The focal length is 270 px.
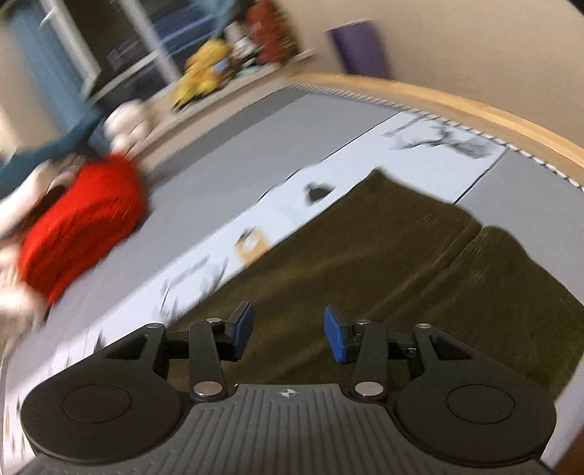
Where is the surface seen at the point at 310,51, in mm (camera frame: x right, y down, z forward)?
(102, -989, 1129)

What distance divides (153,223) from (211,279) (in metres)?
0.402

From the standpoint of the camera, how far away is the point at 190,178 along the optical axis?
0.854 meters

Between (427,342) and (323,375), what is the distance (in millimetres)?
241

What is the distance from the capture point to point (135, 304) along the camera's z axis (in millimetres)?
534

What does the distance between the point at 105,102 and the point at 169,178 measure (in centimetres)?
132.1

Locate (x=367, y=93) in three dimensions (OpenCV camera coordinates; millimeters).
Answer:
(245, -485, 744)

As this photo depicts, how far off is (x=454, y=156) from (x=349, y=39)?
85.6 cm

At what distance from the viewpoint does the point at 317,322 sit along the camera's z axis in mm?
345

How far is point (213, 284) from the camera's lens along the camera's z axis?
0.475 m

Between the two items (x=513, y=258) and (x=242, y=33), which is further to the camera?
(x=242, y=33)

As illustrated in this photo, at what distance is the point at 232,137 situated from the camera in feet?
3.158

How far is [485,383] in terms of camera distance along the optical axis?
50mm

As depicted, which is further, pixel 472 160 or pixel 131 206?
pixel 131 206

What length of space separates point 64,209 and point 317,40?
4.368ft

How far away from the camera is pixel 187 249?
58.3cm

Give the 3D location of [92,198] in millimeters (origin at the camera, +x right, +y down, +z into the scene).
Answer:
(-604, -149, 670)

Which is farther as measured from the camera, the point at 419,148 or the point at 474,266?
the point at 419,148

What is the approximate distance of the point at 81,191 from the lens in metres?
0.683

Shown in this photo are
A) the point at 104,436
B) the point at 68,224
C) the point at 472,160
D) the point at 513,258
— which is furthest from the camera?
the point at 68,224

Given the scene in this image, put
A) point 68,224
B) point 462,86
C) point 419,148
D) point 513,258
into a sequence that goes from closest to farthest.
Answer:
point 513,258 → point 419,148 → point 68,224 → point 462,86

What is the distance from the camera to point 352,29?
2.878 feet

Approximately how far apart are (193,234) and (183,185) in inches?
12.29
